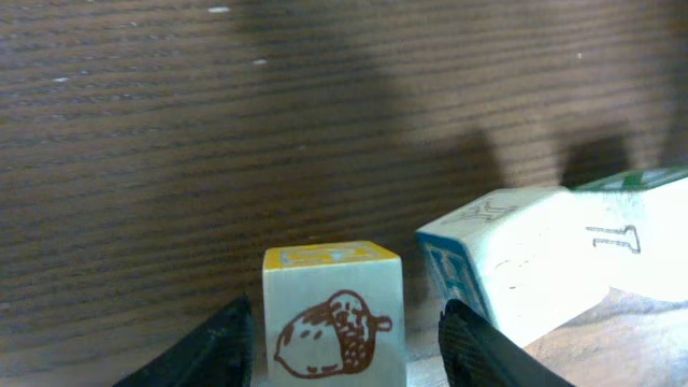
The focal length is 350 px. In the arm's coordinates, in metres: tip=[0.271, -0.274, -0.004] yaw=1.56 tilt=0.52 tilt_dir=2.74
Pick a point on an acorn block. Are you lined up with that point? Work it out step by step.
Acorn block: pixel (334, 316)
Where the gripper would land: (343, 317)
Gap right in the image: about -0.006 m
Gap up in the image: about 0.008 m
Image right, in the arm's axes = (cos(yaw), sin(yaw)) = (cos(1.56), sin(1.56)) = (0.011, 1.000)
Image up, in the arm's axes = (-sin(yaw), cos(yaw)) = (-1.000, 0.011)
Move = gap right * image right + gap up * image up = -0.006 * (0.011, 1.000) + 0.008 * (-1.000, 0.011) = (-0.008, -0.006) m
Goal = tip + move = (0.271, -0.274) + (-0.008, -0.006) = (0.263, -0.280) m
Distance to move = sqrt((-0.008)^2 + (-0.006)^2) = 0.010 m
Lined up (within 0.02 m)? 0.010 < 0.02, so yes
